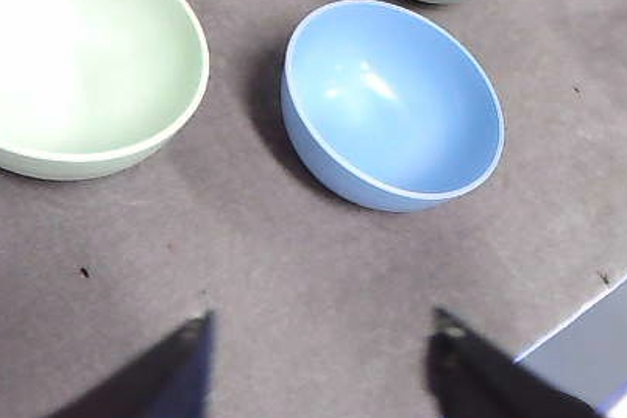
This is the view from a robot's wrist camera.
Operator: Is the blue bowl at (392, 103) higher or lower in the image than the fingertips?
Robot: higher
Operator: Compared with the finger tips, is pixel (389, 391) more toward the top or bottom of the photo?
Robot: bottom
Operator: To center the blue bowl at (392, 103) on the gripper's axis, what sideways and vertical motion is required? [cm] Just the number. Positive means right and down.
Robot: 4.6, 3.5
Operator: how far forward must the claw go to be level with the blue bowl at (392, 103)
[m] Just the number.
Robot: 0.334
